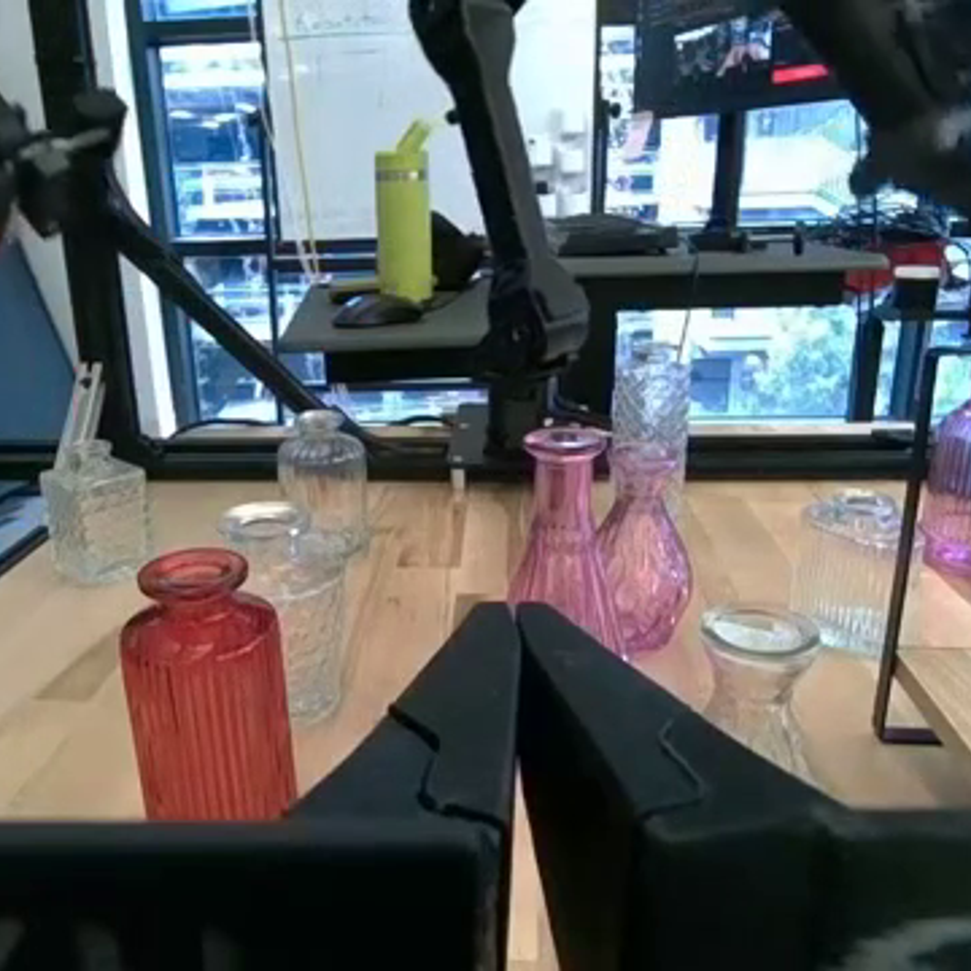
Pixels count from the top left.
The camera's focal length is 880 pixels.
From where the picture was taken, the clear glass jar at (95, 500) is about 59.0 cm away.
